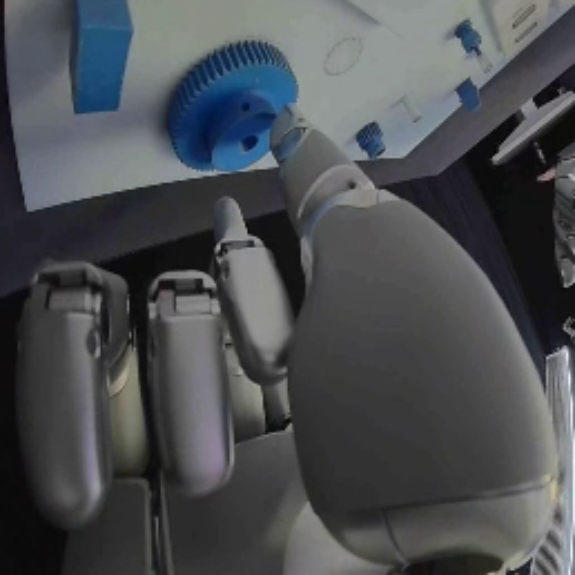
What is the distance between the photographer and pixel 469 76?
22.6 cm

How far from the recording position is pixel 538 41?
0.704 feet

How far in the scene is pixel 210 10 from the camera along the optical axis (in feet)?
0.264

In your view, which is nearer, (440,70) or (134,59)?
(134,59)

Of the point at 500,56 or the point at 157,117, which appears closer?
the point at 157,117

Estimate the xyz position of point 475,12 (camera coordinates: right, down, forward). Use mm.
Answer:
(123, -145, 138)

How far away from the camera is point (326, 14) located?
0.341ft

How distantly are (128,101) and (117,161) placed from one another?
3.1 centimetres

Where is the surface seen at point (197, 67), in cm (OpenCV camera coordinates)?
(-3.5, -6.5, 9.7)

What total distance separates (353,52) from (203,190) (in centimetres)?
11.8

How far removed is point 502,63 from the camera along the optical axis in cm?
23.3

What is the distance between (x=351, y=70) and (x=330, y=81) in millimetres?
13

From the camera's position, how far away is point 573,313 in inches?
75.91

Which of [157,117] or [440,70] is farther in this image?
[440,70]

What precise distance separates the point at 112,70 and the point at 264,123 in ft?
0.231

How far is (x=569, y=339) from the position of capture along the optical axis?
1978mm

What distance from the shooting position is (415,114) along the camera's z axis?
0.680 ft
